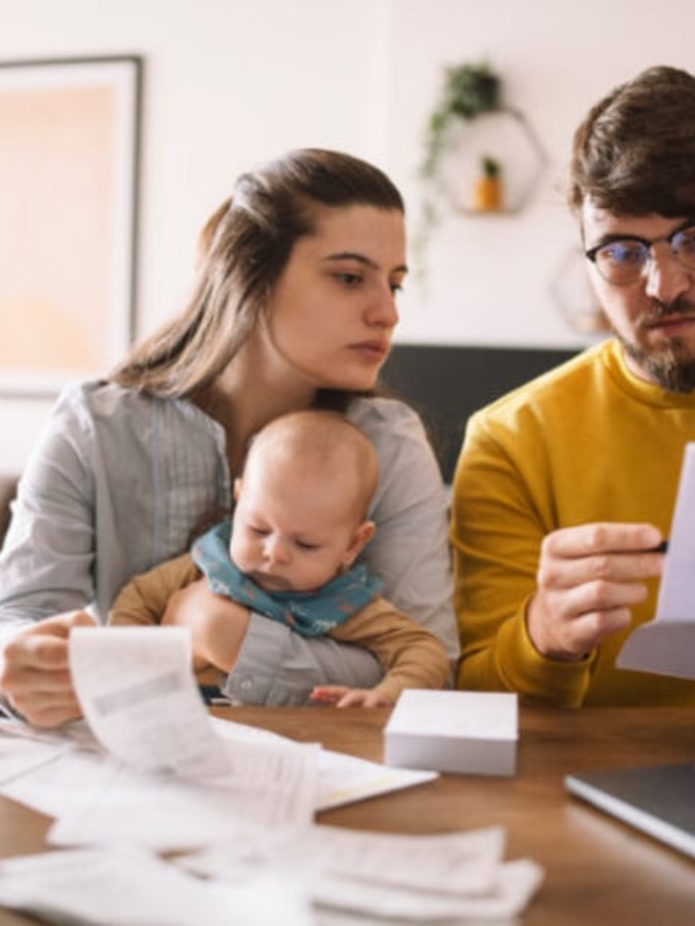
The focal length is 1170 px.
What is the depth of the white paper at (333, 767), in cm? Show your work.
Opposite edges: (212, 719), (438, 777)
Actual span ≈ 18.6 cm
Span in pixels = √((438 − 212)² + (777 − 719)²) = 233 px
Distance from the camera = focal length × actual span / span in pixels = 1170 × 18.6 / 233 = 93.4 cm
